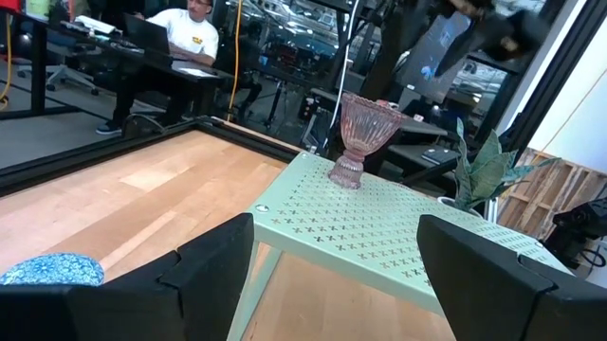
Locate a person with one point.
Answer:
[185,38]

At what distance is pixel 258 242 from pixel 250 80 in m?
2.995

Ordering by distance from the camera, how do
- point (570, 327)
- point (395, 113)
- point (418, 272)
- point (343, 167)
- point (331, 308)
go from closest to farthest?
point (570, 327), point (418, 272), point (395, 113), point (343, 167), point (331, 308)

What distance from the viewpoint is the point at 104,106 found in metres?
3.101

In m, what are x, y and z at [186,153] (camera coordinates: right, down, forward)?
(-0.240, -0.040, 0.615)

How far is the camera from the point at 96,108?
2965 mm

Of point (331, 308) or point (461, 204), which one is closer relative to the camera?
point (331, 308)

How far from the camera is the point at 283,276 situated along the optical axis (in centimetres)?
37.6

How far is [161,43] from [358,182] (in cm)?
221.3

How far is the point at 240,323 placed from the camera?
0.289 meters

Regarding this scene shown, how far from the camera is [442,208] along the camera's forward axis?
0.386 m

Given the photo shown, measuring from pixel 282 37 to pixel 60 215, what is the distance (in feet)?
9.475

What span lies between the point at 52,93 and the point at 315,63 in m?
2.567

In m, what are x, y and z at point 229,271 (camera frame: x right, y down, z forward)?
(-0.021, 0.027, 0.083)

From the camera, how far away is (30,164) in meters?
0.386

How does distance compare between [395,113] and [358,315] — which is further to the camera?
[358,315]

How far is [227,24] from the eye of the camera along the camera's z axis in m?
2.720

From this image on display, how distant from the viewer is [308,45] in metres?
2.884
